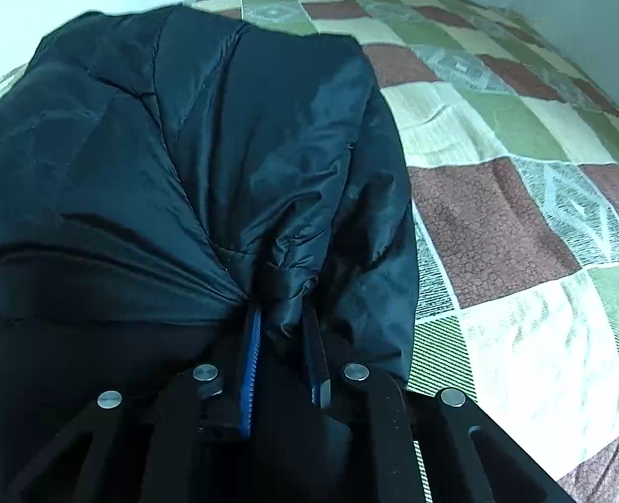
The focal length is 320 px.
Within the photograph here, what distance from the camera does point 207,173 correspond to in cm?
10.7

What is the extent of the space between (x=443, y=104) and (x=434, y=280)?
172 mm

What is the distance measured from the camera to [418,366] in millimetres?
128

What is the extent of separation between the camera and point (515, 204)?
177 millimetres

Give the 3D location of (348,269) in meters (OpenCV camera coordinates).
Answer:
(0.014, 0.006, 0.111)

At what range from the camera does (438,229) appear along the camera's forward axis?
0.549 feet

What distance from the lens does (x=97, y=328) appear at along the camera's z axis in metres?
0.085

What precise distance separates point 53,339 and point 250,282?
74 millimetres

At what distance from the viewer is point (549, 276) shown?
0.146 metres

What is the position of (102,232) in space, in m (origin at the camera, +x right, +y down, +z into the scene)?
(-0.068, -0.006, 0.089)

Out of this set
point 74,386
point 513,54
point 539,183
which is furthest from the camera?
point 513,54

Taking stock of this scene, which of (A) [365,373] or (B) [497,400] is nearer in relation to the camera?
(A) [365,373]

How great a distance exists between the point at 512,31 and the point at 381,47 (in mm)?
357

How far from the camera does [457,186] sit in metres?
0.185

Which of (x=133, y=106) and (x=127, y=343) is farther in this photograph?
(x=133, y=106)

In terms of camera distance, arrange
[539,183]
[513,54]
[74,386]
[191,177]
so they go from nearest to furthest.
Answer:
[74,386] → [191,177] → [539,183] → [513,54]

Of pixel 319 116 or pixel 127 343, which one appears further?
pixel 319 116

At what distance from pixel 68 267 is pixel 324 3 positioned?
52.7 centimetres

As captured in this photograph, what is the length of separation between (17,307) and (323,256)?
0.381 ft

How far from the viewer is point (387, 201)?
0.372 ft

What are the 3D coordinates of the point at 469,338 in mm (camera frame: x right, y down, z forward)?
(76, 41, 133)

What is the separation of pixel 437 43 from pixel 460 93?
134 millimetres

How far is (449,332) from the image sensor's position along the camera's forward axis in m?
0.136
